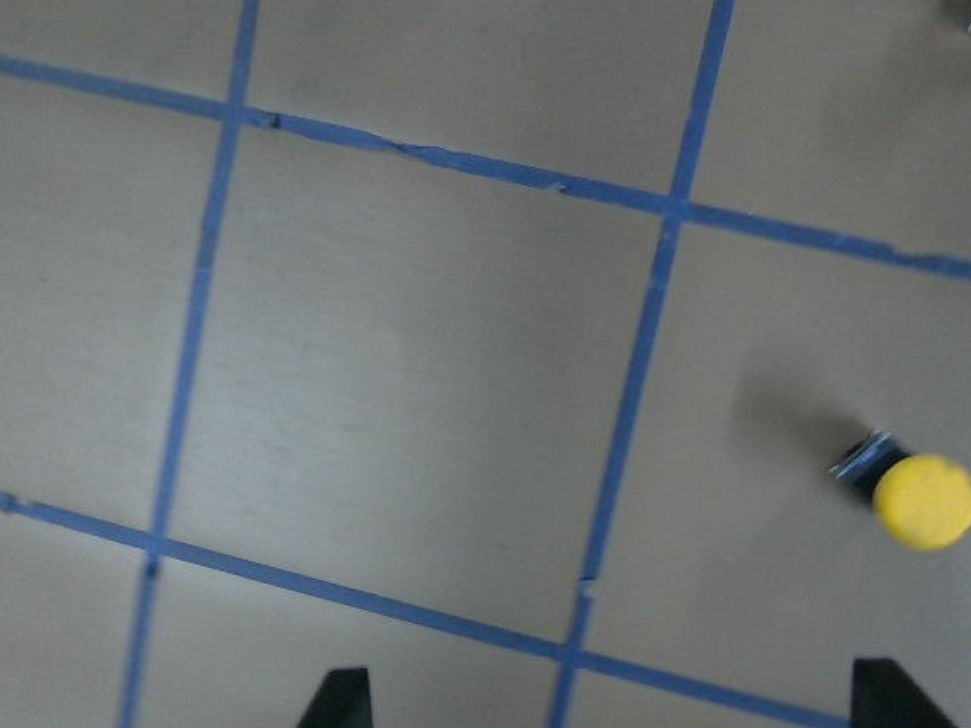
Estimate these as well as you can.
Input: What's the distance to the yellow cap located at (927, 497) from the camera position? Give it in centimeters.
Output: 31.7 cm
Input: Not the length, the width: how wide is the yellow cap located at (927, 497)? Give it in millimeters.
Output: 38 mm
